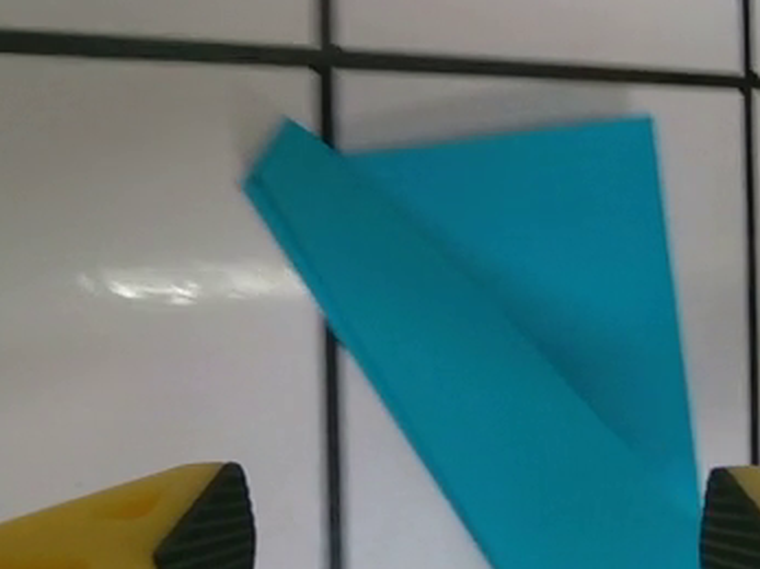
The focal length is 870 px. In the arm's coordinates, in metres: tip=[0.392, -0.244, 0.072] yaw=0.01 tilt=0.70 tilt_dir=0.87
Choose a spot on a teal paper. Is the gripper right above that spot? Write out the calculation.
Teal paper: at (572, 489)
Where the gripper would land: (298, 403)
Offset right in the picture ≈ 0.056 m
Offset up in the picture ≈ -0.022 m
Picture right, in the arm's axes = (cos(yaw), sin(yaw)) = (cos(0.01), sin(0.01)) = (1.000, 0.010)
Picture up, in the arm's axes = (-sin(yaw), cos(yaw)) = (-0.010, 1.000)
Move = offset right × picture right + offset up × picture up = 0.056 × (1.000, 0.010) + (-0.022) × (-0.010, 1.000) = (0.056, -0.021) m
Target = tip + move = (0.392, -0.244) + (0.056, -0.021) = (0.448, -0.265) m
Distance to move = √(0.056² + (-0.021)²) = 0.060 m
Lined up (within 0.02 m)? 0.060 ≥ 0.02, so no
